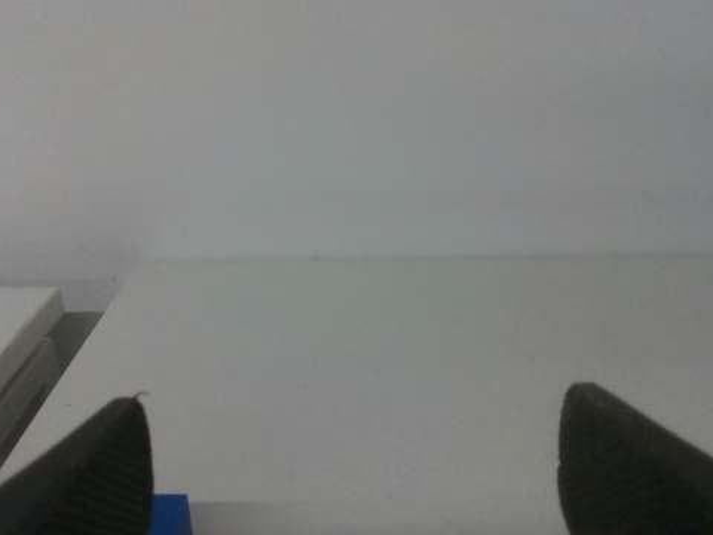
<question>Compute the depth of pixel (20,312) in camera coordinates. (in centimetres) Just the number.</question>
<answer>55.3</answer>
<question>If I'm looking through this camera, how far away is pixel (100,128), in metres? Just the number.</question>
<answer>0.593</answer>
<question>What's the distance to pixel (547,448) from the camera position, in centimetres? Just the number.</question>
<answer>40.9</answer>
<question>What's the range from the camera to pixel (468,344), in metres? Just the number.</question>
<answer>0.512</answer>
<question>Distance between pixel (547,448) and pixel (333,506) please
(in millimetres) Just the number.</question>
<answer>135</answer>
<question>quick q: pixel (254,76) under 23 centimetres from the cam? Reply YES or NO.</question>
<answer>NO</answer>
